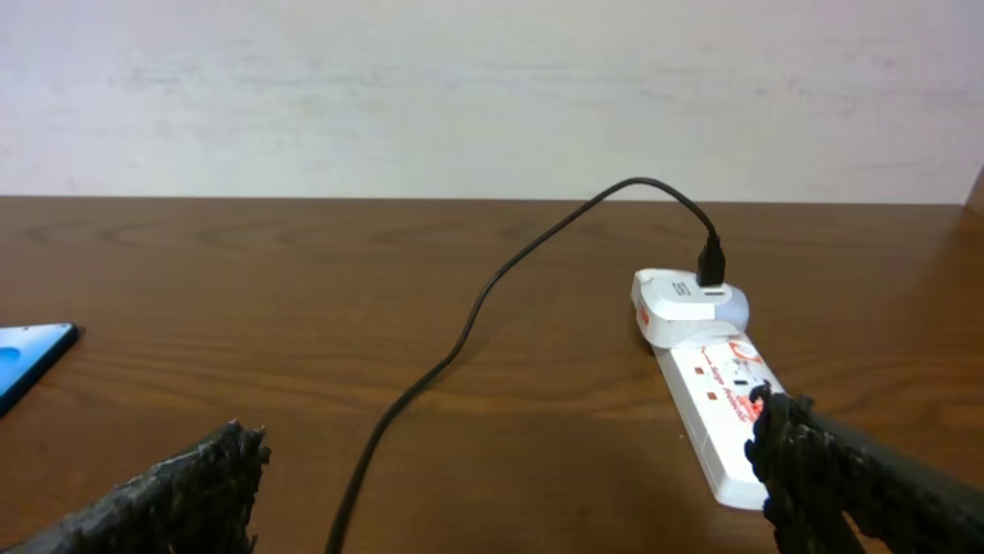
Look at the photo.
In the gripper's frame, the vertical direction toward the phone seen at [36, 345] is down.
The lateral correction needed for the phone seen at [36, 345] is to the left.
